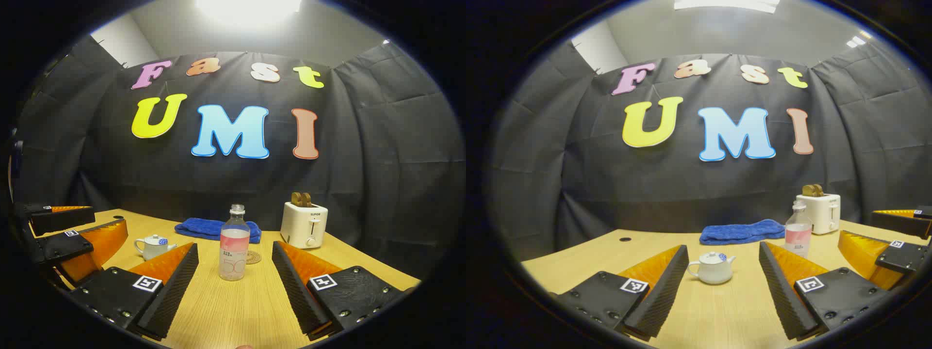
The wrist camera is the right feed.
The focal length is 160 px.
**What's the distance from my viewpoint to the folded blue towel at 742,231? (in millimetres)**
Roughly 591 mm

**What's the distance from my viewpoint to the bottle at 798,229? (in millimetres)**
Roughly 252 mm

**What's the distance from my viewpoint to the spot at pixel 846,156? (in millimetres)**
Roughly 624 mm

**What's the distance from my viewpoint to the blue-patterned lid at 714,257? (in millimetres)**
Roughly 293 mm

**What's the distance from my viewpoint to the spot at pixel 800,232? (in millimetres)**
Roughly 248 mm

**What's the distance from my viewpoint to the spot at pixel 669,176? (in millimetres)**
Roughly 739 mm

